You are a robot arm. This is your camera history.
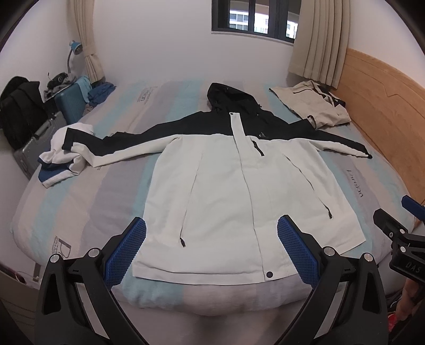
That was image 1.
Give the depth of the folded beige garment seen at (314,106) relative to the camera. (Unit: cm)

85.2

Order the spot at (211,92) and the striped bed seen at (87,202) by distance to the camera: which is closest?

striped bed seen at (87,202)

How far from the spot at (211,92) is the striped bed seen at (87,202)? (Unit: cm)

80.8

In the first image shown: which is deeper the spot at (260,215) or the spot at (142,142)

spot at (142,142)

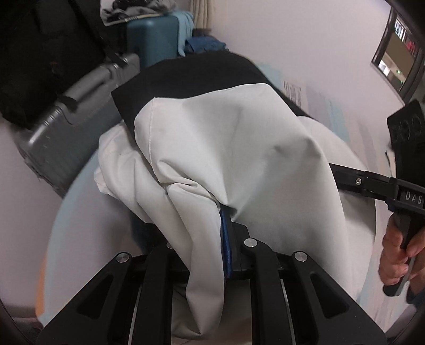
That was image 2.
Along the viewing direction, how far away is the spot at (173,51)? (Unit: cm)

52.3

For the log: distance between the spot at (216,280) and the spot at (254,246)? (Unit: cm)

2.6

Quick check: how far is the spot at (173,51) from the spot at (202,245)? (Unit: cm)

72.0

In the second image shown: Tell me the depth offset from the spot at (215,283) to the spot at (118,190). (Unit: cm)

3.4

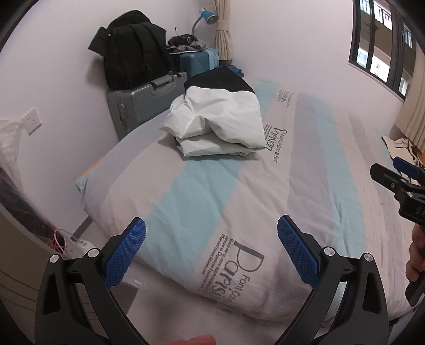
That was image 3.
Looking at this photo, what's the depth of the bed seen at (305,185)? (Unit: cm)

38.2

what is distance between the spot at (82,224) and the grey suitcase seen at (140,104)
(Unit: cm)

73.7

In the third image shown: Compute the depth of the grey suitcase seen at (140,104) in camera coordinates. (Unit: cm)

65.6

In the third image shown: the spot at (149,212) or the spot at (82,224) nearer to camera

spot at (149,212)

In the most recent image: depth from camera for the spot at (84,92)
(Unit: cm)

55.1

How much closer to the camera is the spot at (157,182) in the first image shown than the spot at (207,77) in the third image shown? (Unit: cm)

7.1

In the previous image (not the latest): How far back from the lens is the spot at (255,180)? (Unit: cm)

10.7

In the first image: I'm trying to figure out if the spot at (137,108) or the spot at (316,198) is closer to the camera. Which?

spot at (316,198)

